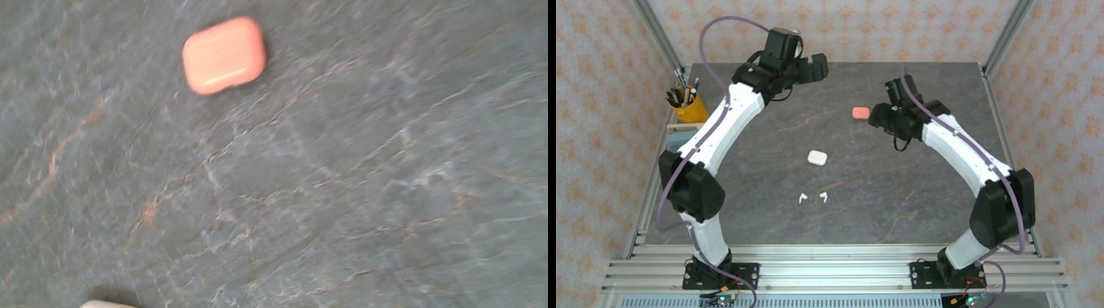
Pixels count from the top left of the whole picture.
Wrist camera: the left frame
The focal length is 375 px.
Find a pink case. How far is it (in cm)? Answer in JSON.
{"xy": [225, 56], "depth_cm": 25.7}
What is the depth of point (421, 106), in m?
0.230
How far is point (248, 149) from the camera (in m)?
0.269
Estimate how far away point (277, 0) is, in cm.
26.6
